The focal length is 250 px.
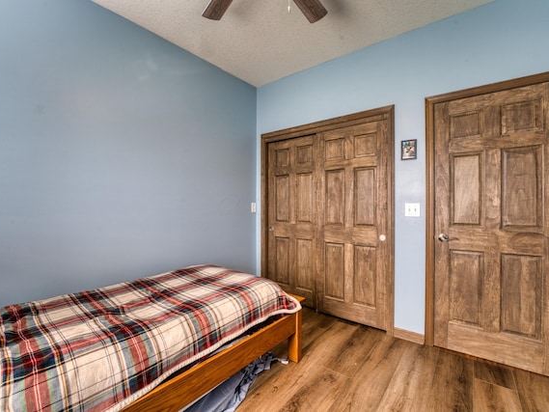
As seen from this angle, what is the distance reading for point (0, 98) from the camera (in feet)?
5.46

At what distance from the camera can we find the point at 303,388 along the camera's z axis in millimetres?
1681

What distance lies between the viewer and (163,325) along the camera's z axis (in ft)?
4.10

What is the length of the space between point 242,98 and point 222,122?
0.51 m

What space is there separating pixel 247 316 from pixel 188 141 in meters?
1.91

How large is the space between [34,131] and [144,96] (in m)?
0.88

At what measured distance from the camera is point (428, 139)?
84.7 inches

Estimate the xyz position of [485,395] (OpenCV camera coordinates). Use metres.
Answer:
(1.34, 1.20, 1.59)

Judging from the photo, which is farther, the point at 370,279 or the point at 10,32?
the point at 370,279

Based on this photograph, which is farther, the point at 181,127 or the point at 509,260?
the point at 181,127

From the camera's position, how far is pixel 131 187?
2.27 metres

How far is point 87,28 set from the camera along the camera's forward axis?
2.01m

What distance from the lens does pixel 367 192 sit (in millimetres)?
2531

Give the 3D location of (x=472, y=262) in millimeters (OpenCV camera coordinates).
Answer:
(1586, 456, 2005)

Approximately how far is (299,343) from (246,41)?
2770 millimetres

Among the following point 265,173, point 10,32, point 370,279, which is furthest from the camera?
point 265,173

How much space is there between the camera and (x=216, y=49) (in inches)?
104

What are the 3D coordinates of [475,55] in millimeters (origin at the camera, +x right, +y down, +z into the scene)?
(1594, -1195, 1985)

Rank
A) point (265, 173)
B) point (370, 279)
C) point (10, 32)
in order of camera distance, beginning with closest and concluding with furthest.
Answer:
point (10, 32)
point (370, 279)
point (265, 173)

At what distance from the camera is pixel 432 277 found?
7.04 feet

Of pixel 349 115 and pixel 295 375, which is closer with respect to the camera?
pixel 295 375

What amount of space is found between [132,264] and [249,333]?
51.4 inches

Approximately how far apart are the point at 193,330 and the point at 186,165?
5.88 ft
